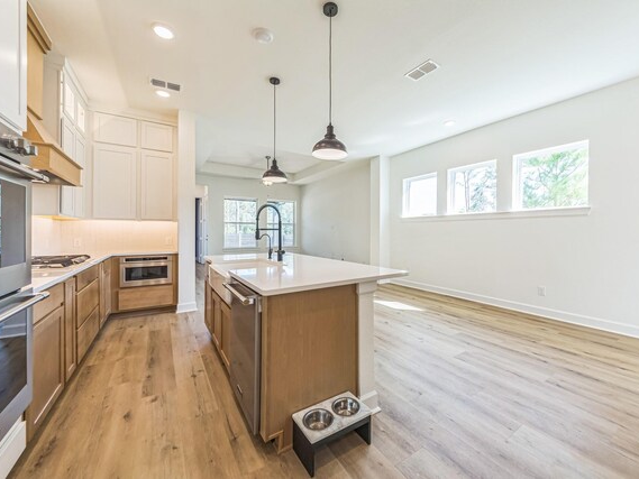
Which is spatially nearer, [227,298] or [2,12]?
[2,12]

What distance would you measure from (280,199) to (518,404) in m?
8.51

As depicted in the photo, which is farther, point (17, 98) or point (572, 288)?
point (572, 288)

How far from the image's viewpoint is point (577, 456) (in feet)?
4.71

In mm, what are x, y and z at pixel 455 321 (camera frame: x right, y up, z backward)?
(1794, -1078, -3579)

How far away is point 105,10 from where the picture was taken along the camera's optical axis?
7.40 ft

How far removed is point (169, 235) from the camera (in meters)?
4.47

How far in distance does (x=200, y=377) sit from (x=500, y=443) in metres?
2.14

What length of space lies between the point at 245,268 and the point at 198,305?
2.75m

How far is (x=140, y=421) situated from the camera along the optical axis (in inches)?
70.0

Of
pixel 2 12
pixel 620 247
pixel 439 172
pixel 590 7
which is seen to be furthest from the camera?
pixel 439 172

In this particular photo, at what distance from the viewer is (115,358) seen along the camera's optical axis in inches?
104

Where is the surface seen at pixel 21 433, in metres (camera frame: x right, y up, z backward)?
(-1.48, -0.97, -1.45)

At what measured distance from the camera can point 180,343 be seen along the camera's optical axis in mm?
2988

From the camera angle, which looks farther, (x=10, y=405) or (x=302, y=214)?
(x=302, y=214)

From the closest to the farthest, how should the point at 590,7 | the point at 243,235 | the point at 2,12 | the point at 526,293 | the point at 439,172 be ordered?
1. the point at 2,12
2. the point at 590,7
3. the point at 526,293
4. the point at 439,172
5. the point at 243,235

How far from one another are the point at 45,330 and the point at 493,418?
280 cm

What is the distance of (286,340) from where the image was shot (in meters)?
1.50

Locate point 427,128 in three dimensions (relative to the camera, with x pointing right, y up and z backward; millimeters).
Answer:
(1794, 1838, -4524)

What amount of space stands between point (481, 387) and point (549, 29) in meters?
3.02

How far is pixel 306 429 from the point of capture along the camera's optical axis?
55.9 inches

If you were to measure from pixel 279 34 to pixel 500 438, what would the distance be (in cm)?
338

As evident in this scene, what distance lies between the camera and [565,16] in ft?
7.03
